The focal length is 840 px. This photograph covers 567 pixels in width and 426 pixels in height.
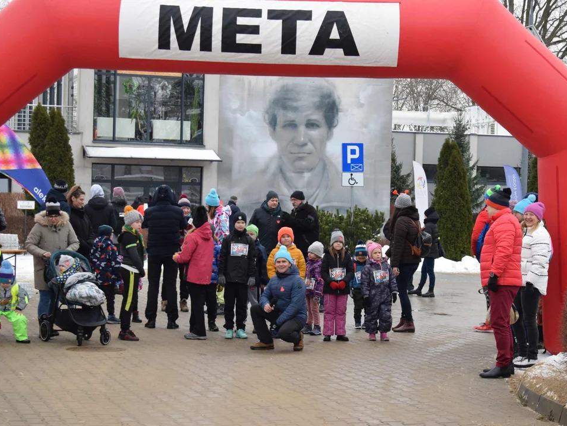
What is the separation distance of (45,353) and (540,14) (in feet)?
103

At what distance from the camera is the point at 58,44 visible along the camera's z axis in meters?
9.20

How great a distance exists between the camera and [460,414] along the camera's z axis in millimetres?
7349

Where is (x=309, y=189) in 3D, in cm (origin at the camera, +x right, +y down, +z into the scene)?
(103, -96, 3352)

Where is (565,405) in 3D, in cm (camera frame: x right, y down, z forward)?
(240, 163, 709)

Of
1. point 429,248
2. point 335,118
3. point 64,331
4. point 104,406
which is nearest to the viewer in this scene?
point 104,406

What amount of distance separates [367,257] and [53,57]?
5.29 m

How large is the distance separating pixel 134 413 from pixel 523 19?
32.8m

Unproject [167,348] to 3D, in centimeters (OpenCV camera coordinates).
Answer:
(-145, 169, 1046)

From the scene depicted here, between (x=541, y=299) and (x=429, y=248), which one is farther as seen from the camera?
(x=429, y=248)

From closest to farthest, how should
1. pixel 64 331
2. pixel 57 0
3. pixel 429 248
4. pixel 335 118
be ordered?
1. pixel 57 0
2. pixel 64 331
3. pixel 429 248
4. pixel 335 118

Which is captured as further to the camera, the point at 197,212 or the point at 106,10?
the point at 197,212

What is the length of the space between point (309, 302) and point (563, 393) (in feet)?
17.3

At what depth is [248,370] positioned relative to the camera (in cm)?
919

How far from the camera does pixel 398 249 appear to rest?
12.3 meters

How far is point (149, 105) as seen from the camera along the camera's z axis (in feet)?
104

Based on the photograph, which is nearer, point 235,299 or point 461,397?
point 461,397

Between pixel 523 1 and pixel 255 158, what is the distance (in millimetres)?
13586

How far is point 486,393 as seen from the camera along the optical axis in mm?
8262

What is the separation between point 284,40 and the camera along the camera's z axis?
30.7 feet

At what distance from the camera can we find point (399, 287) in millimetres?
12398

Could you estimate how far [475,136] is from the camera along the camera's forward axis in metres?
48.3

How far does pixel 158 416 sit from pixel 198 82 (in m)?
26.1
